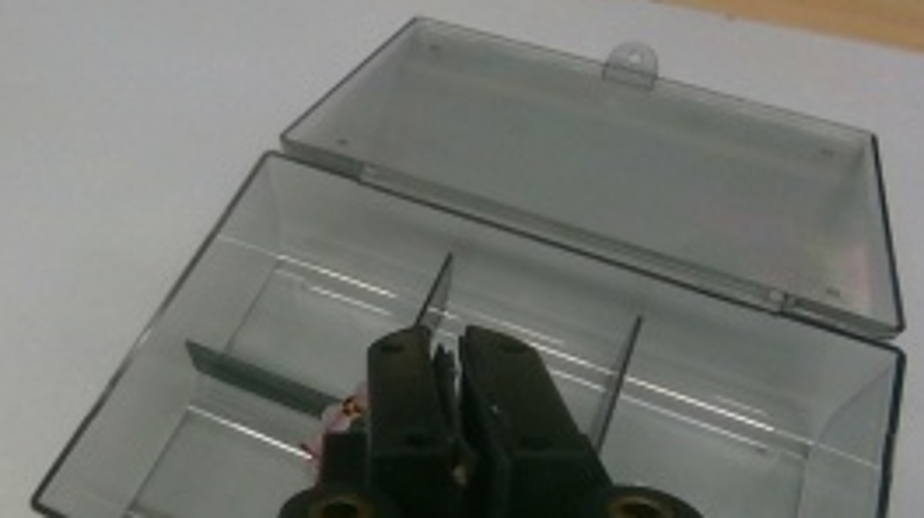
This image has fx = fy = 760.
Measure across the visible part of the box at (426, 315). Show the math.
Physical span ~ 18.9 cm
Opposite edges: (169, 294), (902, 356)
Span in pixels = sqrt((902 - 169)**2 + (356 - 294)**2) = 736 px
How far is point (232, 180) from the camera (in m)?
0.282
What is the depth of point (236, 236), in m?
0.225
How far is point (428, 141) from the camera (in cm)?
28.7
